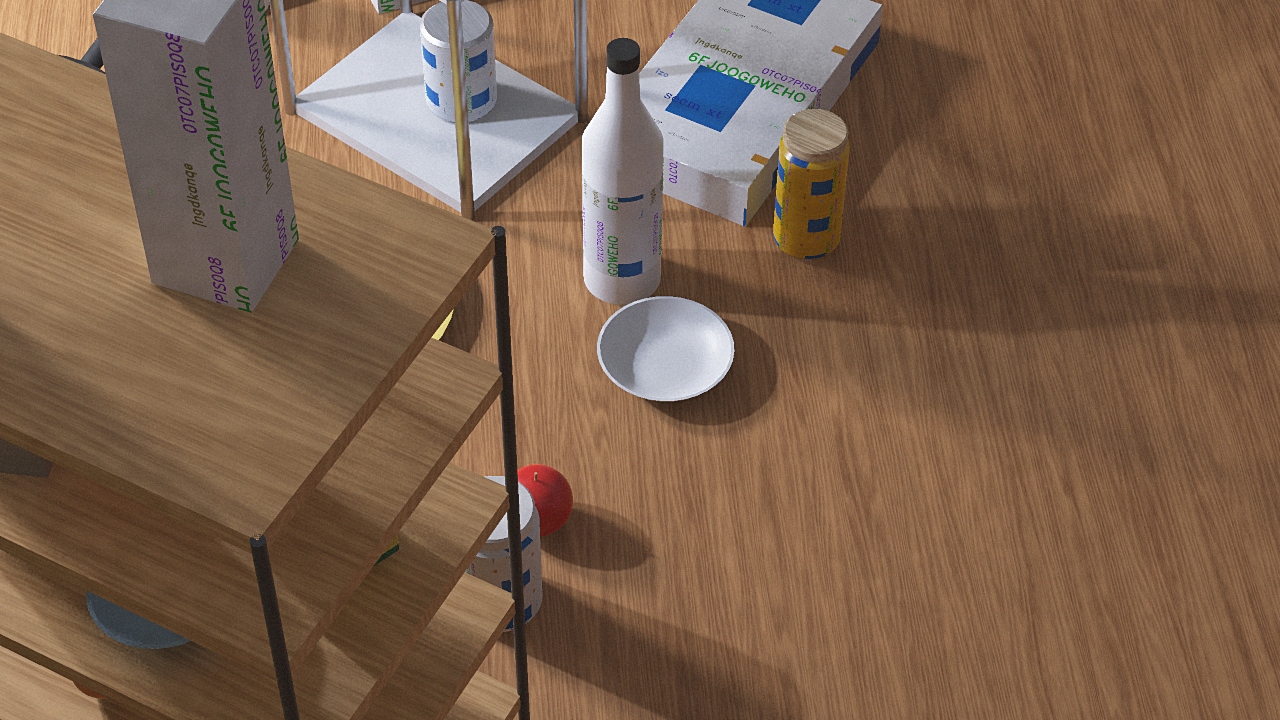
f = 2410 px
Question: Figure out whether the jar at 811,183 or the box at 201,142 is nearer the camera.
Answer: the box

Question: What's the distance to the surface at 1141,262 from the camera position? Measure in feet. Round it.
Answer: about 8 ft

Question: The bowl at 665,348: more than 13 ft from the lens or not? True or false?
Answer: false

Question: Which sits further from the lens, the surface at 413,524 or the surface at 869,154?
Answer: the surface at 869,154

